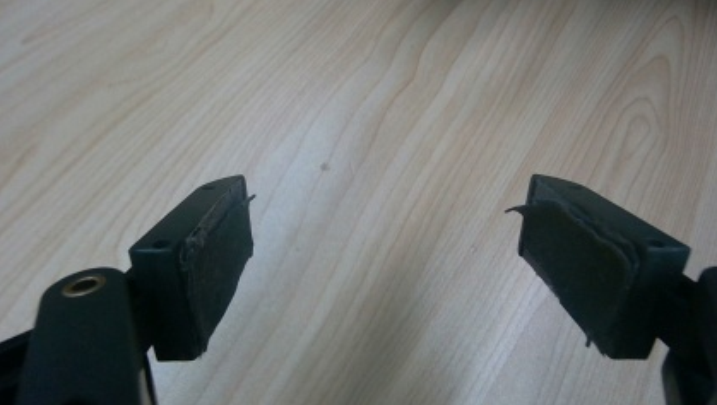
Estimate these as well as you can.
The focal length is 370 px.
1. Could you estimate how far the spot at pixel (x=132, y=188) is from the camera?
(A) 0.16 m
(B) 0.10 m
A
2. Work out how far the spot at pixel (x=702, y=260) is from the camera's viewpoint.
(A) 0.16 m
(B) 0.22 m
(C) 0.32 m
A
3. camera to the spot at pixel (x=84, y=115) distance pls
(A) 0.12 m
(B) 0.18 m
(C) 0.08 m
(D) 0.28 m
B
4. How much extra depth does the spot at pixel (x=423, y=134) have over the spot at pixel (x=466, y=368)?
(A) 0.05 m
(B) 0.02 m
A
